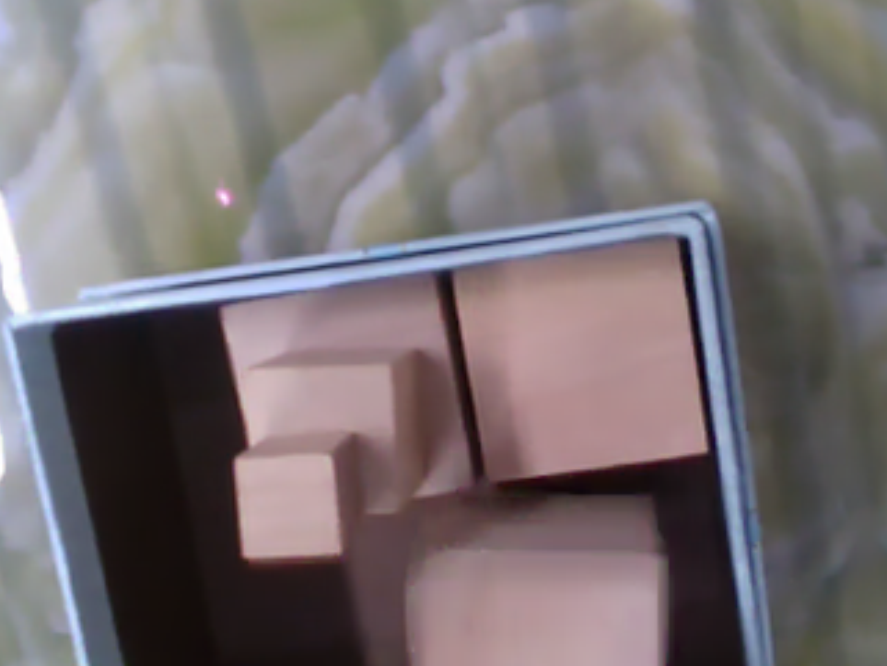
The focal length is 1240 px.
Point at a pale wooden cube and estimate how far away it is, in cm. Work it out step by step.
Location: (576, 316)
Opposite edges: (469, 376), (693, 345)
Span in the image = sqrt((693 - 469)^2 + (376 - 345)^2) = 226 px
Actual span: about 4.9 cm
Depth = focal length * actual span / span in the image = 1240 * 4.9 / 226 = 26.9 cm
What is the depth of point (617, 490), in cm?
31.7
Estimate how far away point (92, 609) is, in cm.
27.3
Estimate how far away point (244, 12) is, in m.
0.316
